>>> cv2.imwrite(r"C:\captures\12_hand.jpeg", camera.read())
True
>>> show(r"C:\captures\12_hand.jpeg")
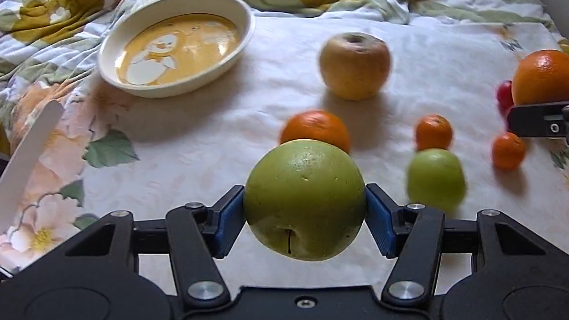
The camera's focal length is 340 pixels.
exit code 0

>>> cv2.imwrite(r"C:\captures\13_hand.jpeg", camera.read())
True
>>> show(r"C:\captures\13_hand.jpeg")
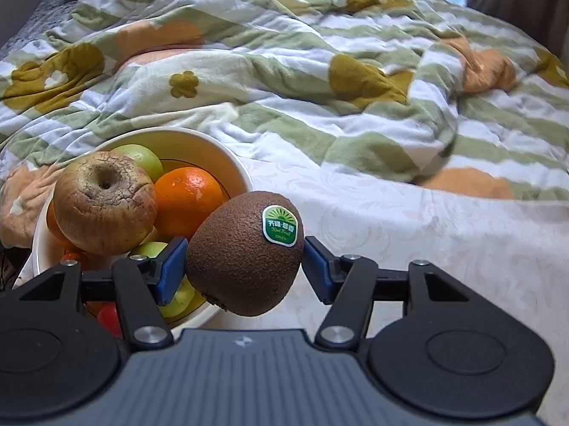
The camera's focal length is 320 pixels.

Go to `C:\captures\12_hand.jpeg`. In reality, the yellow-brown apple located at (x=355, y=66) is 0.067 meters wide.
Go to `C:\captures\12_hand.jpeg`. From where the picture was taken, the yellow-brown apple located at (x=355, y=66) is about 0.296 meters away.
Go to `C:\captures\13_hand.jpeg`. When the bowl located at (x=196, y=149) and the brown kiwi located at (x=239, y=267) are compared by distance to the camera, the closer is the brown kiwi.
